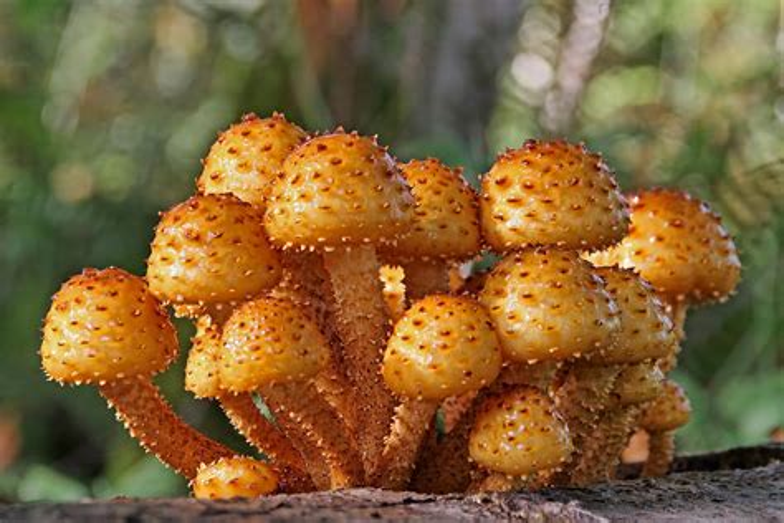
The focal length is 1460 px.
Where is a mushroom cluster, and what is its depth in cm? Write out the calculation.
Location: (402, 318)
Endpoints: (45, 328), (730, 293)
Apparent span = √((730 - 45)² + (328 - 293)²) = 686 px
True span ≈ 20.6 cm
Distance = focal length · true span / apparent span = 1460 · 20.6 / 686 = 43.8 cm
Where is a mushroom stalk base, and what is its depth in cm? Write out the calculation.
Location: (161, 426)
Endpoints: (106, 383), (210, 462)
Apparent span = √((210 - 106)² + (462 - 383)²) = 131 px
True span ≈ 4.2 cm
Distance = focal length · true span / apparent span = 1460 · 4.2 / 131 = 46.8 cm
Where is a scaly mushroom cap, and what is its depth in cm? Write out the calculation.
Location: (551, 199)
Endpoints: (482, 194), (626, 204)
Apparent span = √((626 - 482)² + (204 - 194)²) = 144 px
True span ≈ 4.3 cm
Distance = focal length · true span / apparent span = 1460 · 4.3 / 144 = 43.6 cm
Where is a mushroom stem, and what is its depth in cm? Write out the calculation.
Location: (363, 341)
Endpoints: (353, 247), (374, 469)
Apparent span = √((374 - 353)² + (469 - 247)²) = 223 px
True span ≈ 6.9 cm
Distance = focal length · true span / apparent span = 1460 · 6.9 / 223 = 45.2 cm
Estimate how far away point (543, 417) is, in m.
0.422
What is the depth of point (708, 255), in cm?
49.1
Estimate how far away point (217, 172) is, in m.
0.452
